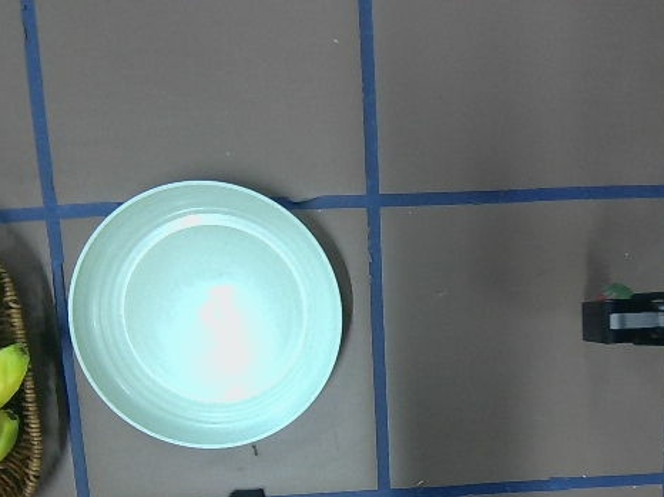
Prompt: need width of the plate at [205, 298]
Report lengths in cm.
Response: About 19.5cm, judging by the image.

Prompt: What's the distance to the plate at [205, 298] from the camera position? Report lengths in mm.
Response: 502mm from the camera.

